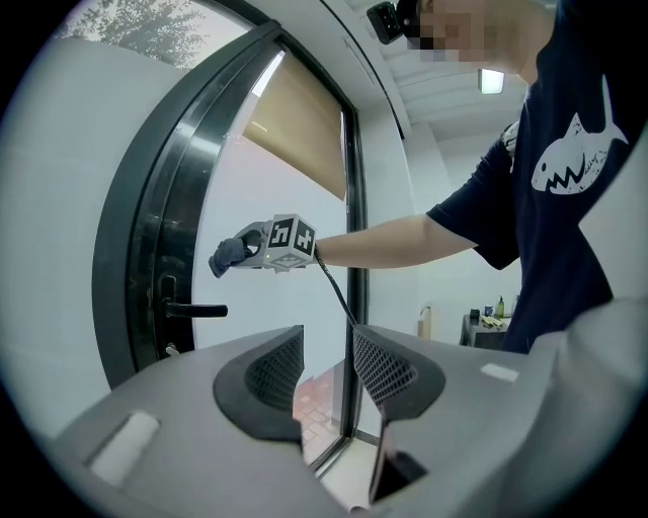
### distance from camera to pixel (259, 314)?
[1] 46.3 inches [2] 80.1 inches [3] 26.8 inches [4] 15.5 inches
[4]

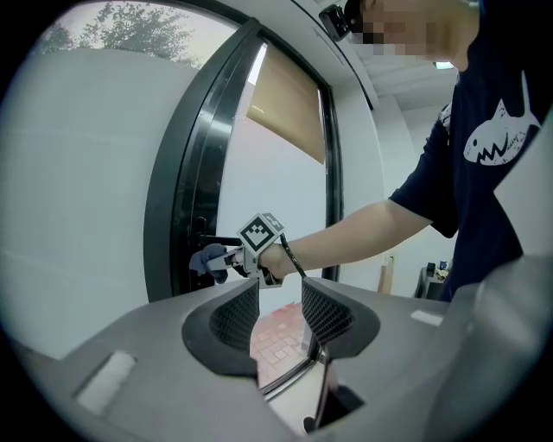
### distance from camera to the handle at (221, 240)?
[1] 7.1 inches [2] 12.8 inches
[2]

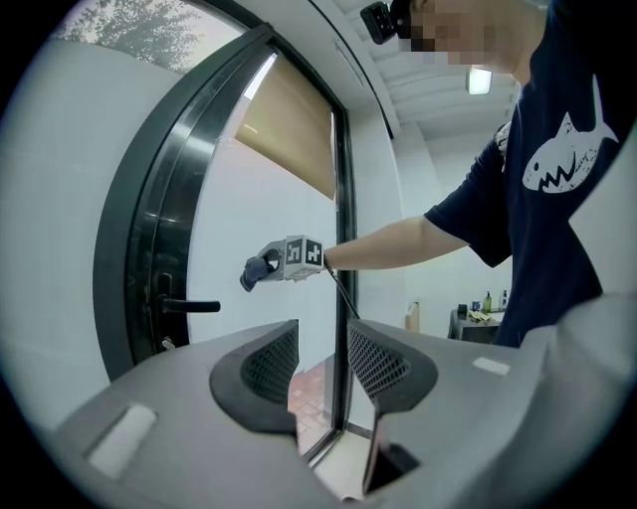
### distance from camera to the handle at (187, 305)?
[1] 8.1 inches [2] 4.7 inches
[1]

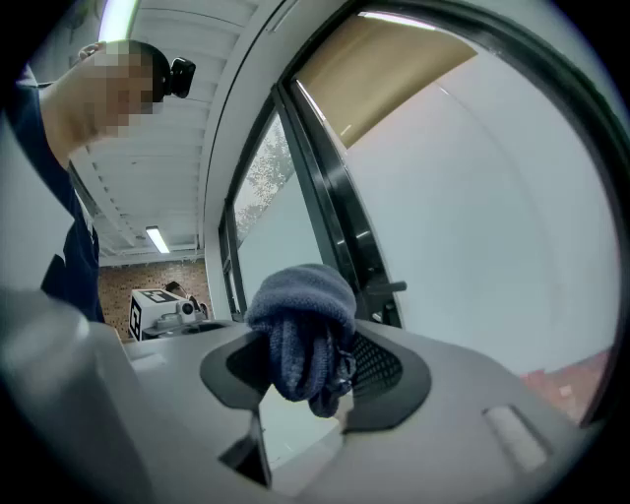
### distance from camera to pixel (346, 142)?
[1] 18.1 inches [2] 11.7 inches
[1]

